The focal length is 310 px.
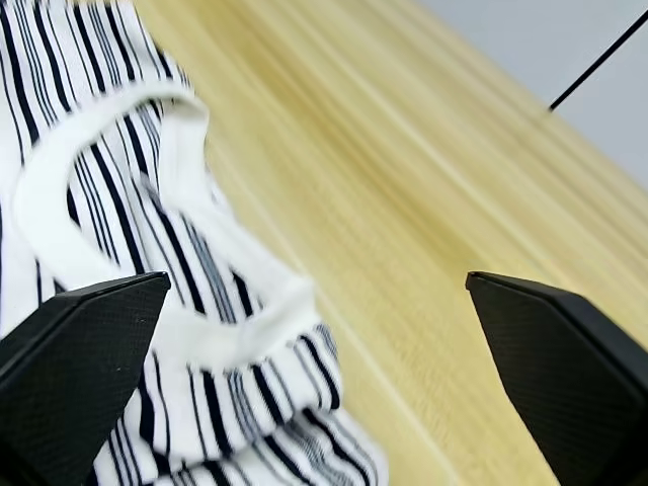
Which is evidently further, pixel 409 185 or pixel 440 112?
pixel 440 112

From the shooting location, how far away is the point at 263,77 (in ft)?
0.806

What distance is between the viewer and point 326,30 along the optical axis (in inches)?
14.18

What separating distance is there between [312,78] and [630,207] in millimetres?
521

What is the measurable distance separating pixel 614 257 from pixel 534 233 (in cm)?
12.6

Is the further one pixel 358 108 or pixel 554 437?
pixel 358 108

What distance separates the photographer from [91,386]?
0.065 metres

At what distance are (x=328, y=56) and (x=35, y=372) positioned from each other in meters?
0.358

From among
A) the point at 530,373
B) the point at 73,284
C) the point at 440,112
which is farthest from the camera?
the point at 440,112

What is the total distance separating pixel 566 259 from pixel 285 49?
1.058 ft

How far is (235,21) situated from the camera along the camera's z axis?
0.920 feet

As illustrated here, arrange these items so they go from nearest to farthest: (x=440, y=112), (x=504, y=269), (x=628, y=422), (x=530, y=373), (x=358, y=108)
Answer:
1. (x=628, y=422)
2. (x=530, y=373)
3. (x=504, y=269)
4. (x=358, y=108)
5. (x=440, y=112)

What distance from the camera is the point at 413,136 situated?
29.3 cm

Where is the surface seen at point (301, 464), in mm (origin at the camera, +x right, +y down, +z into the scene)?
(-8, 70, 106)

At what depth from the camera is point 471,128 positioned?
370mm

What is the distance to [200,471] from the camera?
3.70 inches

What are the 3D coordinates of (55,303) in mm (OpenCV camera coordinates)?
(-56, 9, 64)

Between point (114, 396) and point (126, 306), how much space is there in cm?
2.1

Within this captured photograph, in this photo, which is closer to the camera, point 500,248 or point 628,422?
point 628,422

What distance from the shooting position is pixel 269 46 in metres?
0.280

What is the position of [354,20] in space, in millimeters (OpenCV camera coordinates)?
(43, -333, 426)

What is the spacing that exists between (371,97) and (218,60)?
14.5 cm

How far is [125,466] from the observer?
0.290 ft
